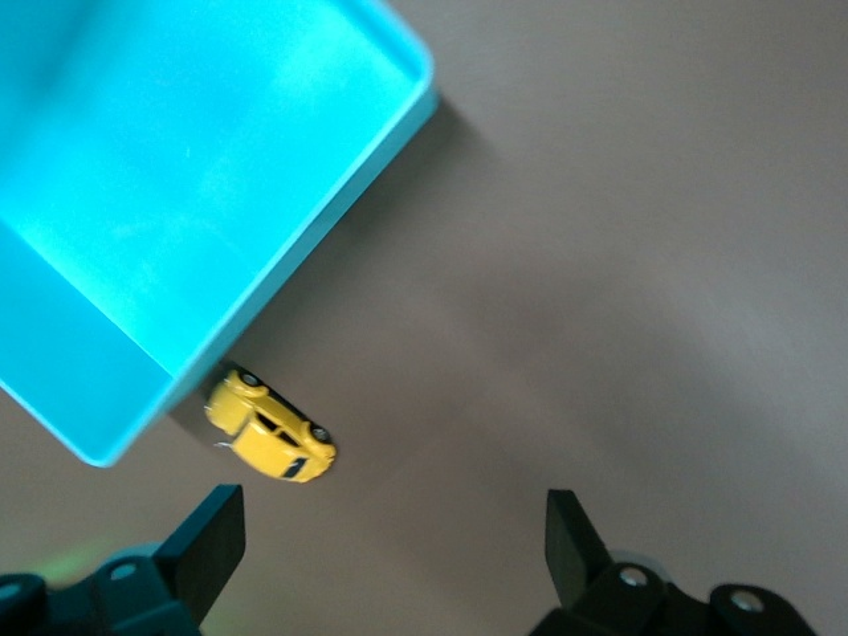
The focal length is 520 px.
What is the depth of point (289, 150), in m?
0.352
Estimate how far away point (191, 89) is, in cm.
35.0
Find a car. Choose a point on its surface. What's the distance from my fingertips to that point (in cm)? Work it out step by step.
Where the fingertips would meet: at (395, 517), depth ≈ 16.4 cm
Car: at (274, 437), depth ≈ 38.3 cm
Forward = object depth − fingertip depth = 38.3 − 16.4 = 21.9 cm
Right of the fingertips ≈ -10.4 cm
Down from the fingertips ≈ 2.3 cm
Distance = √(forward² + right² + down²) = √(21.9² + (-10.4)² + 2.3²) = 24.4 cm
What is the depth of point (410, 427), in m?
0.401
